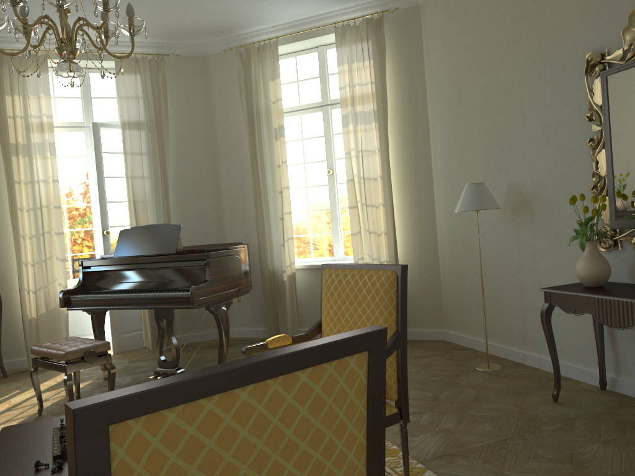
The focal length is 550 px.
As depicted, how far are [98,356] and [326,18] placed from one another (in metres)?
4.17

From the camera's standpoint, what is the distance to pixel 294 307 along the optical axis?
20.5ft

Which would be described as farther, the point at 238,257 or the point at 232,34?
the point at 232,34

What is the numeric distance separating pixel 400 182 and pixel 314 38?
6.30 ft

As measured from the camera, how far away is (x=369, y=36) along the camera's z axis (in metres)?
5.70

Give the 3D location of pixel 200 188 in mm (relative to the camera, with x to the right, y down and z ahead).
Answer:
(-1435, -605, 6749)

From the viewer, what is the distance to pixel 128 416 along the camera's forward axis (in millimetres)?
859

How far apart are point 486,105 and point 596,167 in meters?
1.32

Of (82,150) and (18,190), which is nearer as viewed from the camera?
(18,190)

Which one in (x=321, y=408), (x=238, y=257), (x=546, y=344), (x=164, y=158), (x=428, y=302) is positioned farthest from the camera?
(x=164, y=158)

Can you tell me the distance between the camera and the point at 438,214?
5.68 m

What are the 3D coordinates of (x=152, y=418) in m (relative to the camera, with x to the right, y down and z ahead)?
(-0.27, 0.29, 0.89)

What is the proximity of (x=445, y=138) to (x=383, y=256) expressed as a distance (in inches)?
53.2

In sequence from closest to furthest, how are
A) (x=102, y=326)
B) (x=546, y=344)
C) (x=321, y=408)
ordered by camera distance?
(x=321, y=408) → (x=546, y=344) → (x=102, y=326)

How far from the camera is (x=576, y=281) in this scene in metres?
4.06

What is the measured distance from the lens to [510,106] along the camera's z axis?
4.55 metres

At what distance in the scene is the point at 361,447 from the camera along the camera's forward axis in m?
1.22

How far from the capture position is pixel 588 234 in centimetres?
392

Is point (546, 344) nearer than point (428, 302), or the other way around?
point (546, 344)

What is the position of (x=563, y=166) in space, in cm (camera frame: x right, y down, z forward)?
(183, -53, 409)

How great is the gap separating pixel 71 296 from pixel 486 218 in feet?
12.5

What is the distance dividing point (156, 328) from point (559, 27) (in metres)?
5.02

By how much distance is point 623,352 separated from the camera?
3.74 m
